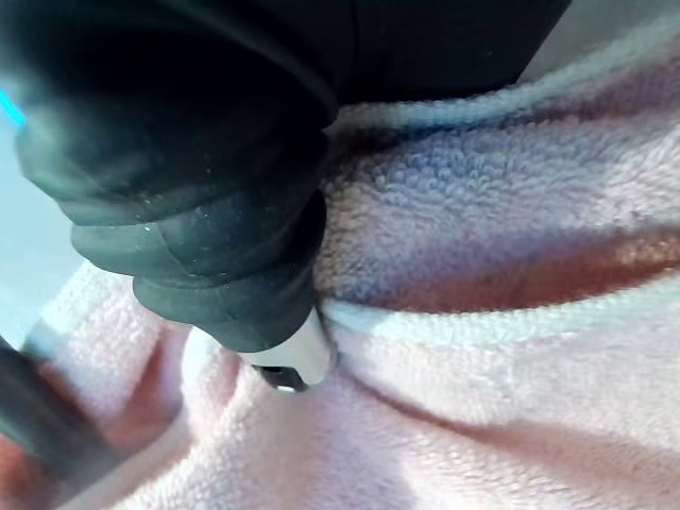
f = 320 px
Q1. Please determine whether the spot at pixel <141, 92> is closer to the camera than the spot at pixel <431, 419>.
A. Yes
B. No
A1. A. Yes

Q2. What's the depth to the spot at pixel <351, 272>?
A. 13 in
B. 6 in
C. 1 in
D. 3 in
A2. D. 3 in

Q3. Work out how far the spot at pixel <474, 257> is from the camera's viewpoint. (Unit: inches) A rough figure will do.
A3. 3 in

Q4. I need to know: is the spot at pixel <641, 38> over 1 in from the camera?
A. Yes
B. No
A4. A. Yes

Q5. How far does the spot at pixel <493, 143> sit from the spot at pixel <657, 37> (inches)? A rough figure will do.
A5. 2 in

